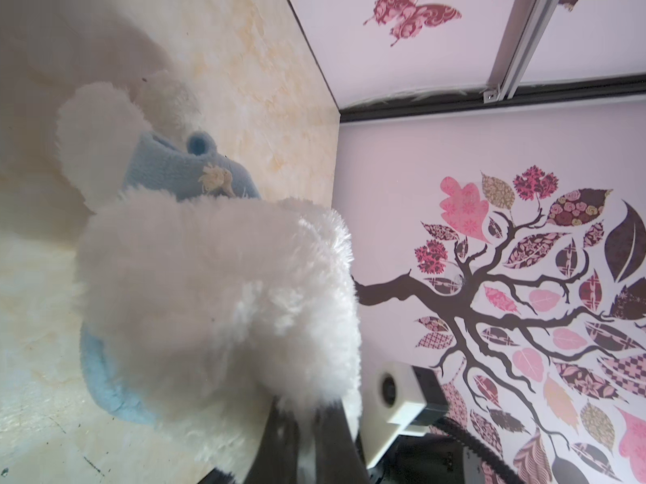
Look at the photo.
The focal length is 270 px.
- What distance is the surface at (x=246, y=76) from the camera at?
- about 37.1cm
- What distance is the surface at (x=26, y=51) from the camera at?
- about 15.5cm
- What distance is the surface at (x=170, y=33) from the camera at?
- about 25.2cm
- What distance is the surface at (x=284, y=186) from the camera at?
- about 50.3cm
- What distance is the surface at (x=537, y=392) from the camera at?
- about 64.9cm
